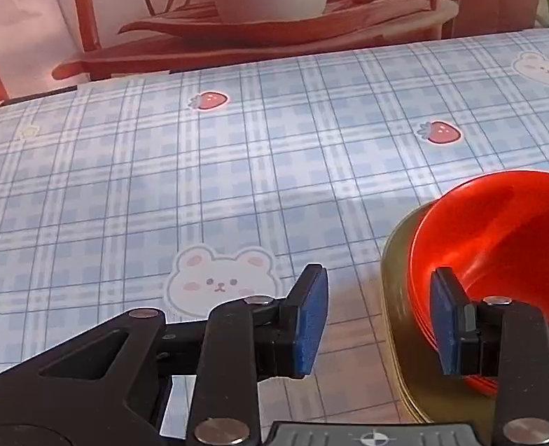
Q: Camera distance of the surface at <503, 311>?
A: Approximately 0.095 m
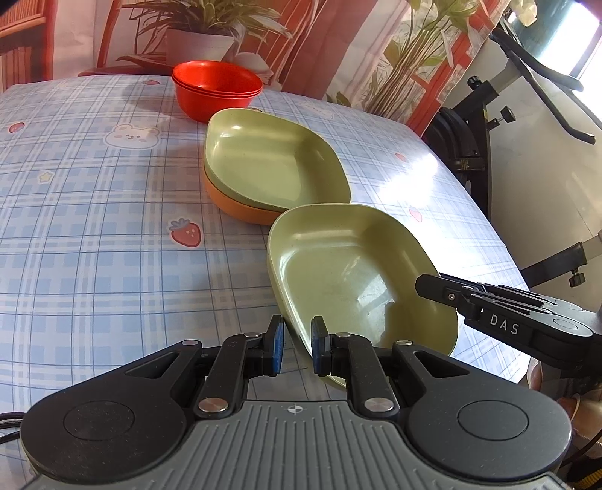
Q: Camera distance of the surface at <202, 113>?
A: Approximately 0.289 m
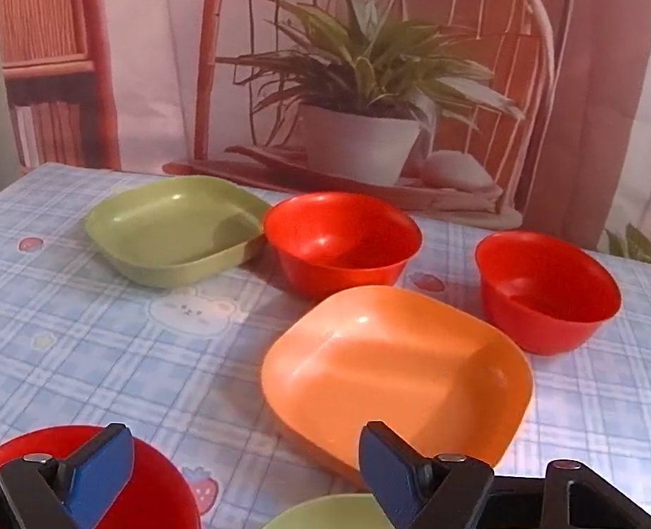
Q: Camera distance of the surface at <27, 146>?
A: Approximately 0.686 m
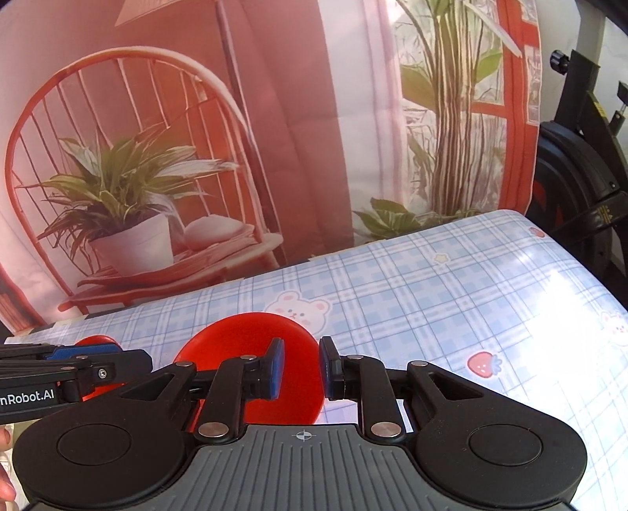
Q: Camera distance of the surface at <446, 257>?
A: Approximately 0.288 m
